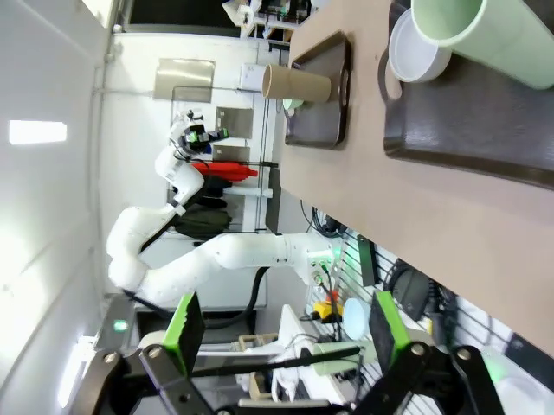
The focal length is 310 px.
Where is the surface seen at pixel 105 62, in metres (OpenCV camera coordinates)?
(-2.332, -2.020, 3.381)

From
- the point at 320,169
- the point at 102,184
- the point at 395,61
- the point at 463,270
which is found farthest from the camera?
the point at 102,184

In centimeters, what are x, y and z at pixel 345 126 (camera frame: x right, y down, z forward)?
(14.6, -19.6, 67.3)

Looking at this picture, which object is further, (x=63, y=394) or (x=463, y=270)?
(x=63, y=394)

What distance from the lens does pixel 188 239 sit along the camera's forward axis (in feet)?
14.43

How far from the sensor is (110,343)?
3.72 metres

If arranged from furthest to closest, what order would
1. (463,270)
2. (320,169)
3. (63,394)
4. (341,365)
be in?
(63,394), (320,169), (341,365), (463,270)

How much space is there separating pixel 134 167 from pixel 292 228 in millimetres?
2270

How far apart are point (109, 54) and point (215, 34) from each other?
149.3 cm

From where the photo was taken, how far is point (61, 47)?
211.6cm

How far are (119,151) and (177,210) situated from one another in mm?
3388

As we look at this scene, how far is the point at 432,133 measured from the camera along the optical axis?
1.350 ft

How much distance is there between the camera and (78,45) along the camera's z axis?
96.91 inches

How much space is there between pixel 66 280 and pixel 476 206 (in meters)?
3.79

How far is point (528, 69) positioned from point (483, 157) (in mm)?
146

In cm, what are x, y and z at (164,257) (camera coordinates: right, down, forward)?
(-170.2, 62.6, 435.1)

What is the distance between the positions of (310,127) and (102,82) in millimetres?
3876

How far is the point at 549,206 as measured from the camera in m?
0.24

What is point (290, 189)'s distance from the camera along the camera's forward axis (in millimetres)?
1045

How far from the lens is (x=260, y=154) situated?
4395mm

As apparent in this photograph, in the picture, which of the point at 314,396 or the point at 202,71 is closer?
the point at 314,396

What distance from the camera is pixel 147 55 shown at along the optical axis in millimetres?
3601

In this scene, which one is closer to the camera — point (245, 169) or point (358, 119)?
point (358, 119)
